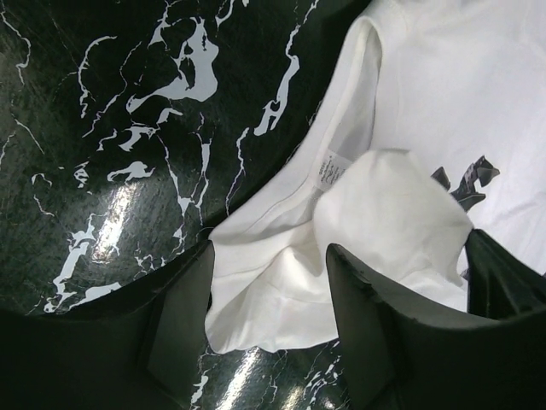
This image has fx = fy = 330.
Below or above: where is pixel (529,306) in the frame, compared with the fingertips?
below
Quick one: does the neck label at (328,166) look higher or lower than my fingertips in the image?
higher
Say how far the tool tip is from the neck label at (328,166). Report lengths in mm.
114 mm
